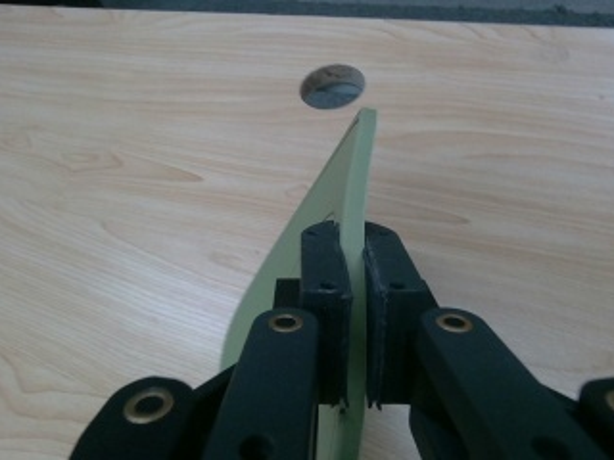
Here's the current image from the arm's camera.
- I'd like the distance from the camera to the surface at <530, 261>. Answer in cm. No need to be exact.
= 22
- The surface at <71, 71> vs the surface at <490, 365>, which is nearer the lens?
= surface at <490, 365>
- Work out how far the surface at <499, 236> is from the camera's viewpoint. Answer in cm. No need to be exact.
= 23
